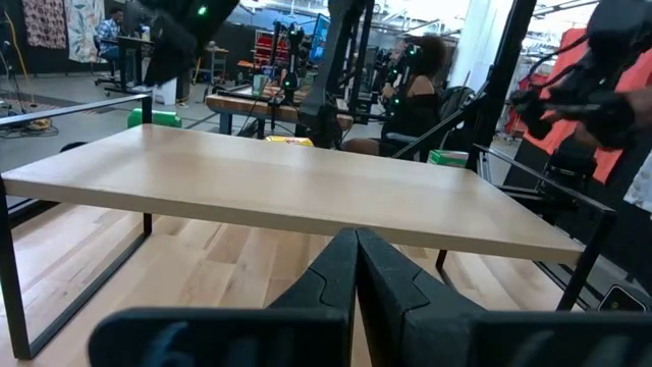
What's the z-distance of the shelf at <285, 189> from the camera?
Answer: Around 263 millimeters
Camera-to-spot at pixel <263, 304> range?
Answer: Around 349 millimeters
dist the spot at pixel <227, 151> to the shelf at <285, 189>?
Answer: Around 102 millimeters
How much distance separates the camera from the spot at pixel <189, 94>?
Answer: Around 5224 millimeters
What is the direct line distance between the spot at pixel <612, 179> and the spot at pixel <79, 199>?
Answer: Around 3488 millimeters
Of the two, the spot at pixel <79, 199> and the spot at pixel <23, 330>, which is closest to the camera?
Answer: The spot at pixel <79, 199>
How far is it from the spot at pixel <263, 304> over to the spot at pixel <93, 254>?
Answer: Around 212 millimeters
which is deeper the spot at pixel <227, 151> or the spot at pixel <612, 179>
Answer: The spot at pixel <612, 179>
